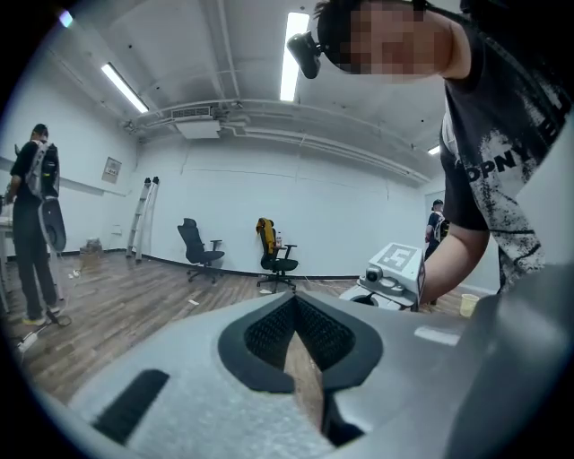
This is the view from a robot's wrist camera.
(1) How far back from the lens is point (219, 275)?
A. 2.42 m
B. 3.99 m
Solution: A.
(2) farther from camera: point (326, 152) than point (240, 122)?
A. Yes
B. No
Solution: A.
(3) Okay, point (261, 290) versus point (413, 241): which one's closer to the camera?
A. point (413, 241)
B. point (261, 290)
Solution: B.
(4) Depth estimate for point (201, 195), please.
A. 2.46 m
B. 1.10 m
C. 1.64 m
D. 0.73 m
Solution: A.
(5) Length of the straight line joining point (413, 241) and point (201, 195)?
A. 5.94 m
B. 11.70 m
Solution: A.
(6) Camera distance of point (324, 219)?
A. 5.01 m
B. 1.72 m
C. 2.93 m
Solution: C.
